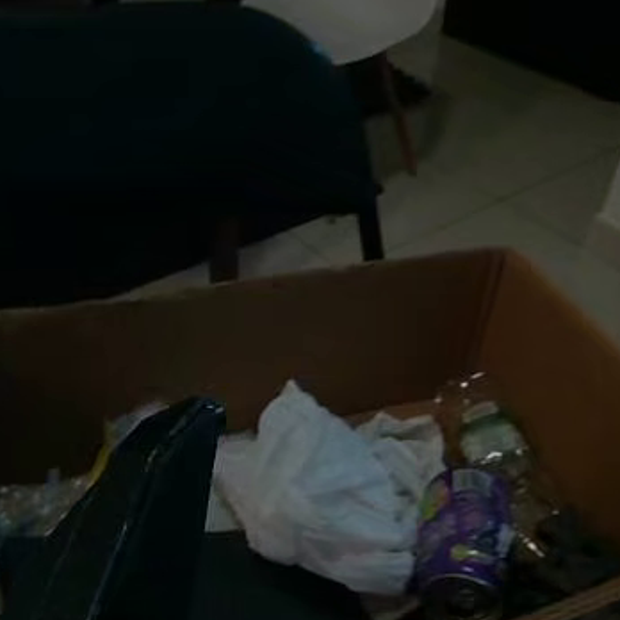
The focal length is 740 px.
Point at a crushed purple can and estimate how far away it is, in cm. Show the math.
Location: (467, 515)
Opposite edges: (418, 545), (504, 556)
Apparent size = sqrt((504 - 418)^2 + (556 - 545)^2) = 87 px
Actual size ≈ 6.2 cm
Depth = focal length * actual size / apparent size = 740 * 6.2 / 87 = 52.7 cm
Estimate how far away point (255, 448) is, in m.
0.542
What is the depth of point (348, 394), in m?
0.678
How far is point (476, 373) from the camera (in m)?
0.717
